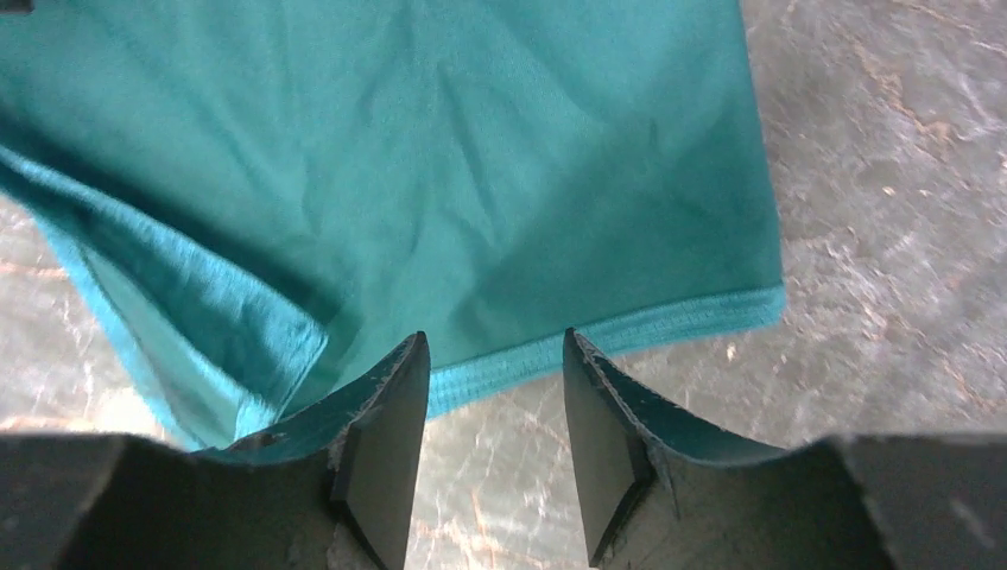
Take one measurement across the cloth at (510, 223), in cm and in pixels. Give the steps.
Actual span ≈ 24.2 cm
Edges: (42, 223), (777, 223)
Span in the image = 777 - 42 = 735 px
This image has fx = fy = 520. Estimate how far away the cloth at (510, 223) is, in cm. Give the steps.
Depth = focal length × actual span / span in the image = 520 × 24.2 / 735 = 17.1 cm
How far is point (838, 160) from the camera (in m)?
0.169
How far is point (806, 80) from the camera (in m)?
0.161
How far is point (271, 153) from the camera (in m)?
0.163
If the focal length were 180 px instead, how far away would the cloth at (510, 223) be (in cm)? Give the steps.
Depth = focal length × actual span / span in the image = 180 × 24.2 / 735 = 5.9 cm
